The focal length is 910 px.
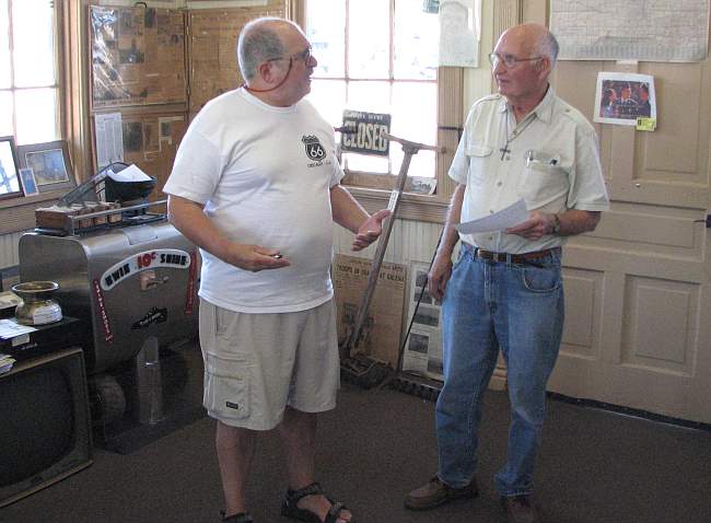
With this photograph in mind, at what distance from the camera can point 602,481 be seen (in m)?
3.09

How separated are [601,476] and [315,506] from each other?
3.37 ft

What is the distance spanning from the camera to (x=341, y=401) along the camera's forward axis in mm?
3803

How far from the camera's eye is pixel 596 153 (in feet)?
8.29

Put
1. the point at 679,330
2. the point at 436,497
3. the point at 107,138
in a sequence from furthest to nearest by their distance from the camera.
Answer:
the point at 107,138 → the point at 679,330 → the point at 436,497

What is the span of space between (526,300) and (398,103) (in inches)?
66.5

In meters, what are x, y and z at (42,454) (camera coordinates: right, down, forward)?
(-1.05, 0.65, 3.05)

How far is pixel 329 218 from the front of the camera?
8.34ft

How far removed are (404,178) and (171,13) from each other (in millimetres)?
1501

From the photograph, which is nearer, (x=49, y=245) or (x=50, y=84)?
(x=49, y=245)

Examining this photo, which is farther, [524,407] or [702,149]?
[702,149]

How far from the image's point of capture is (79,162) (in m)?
4.11

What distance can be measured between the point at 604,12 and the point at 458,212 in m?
1.16

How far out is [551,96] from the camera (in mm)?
2539

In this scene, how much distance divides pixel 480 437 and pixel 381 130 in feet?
4.66

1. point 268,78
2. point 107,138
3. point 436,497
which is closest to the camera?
point 268,78

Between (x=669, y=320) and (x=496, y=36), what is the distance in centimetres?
130

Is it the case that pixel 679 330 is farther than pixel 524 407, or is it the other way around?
pixel 679 330

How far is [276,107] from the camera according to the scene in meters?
2.42

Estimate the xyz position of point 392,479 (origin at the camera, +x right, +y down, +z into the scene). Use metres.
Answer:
(0.12, 0.74, 3.10)

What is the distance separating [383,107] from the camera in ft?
13.3

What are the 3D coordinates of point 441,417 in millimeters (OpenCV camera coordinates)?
(264, 479, 2803)

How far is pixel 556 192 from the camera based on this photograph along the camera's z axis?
2.53 meters
